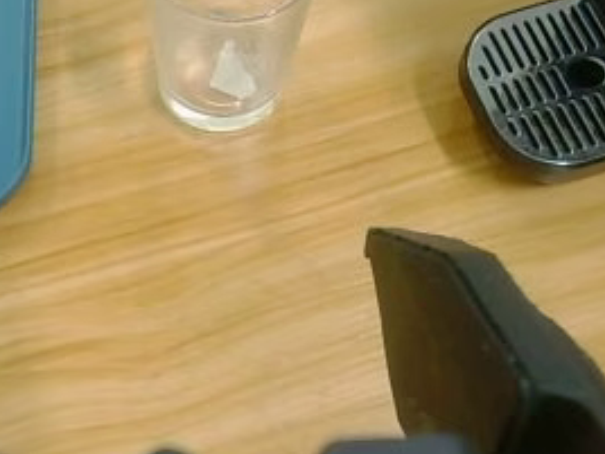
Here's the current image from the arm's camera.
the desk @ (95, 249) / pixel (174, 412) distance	0.086 metres.
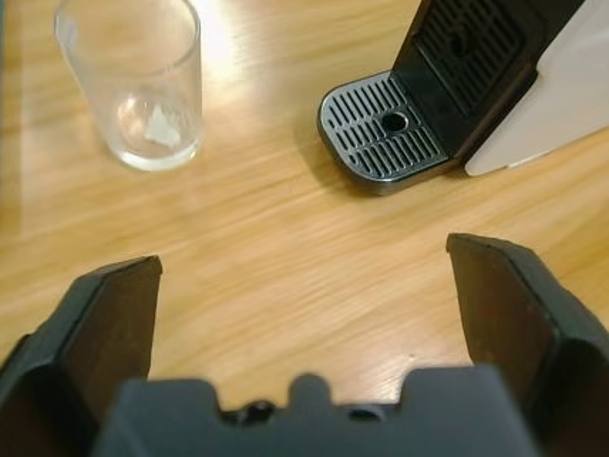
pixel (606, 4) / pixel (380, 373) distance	0.213 metres.
